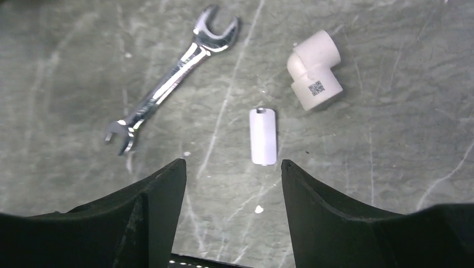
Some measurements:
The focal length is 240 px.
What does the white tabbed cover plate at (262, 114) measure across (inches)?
1.1

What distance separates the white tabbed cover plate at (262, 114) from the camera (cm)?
25.3

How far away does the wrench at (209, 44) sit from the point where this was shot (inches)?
10.2

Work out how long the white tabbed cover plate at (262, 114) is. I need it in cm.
6.2

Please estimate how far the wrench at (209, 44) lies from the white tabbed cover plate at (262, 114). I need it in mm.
94

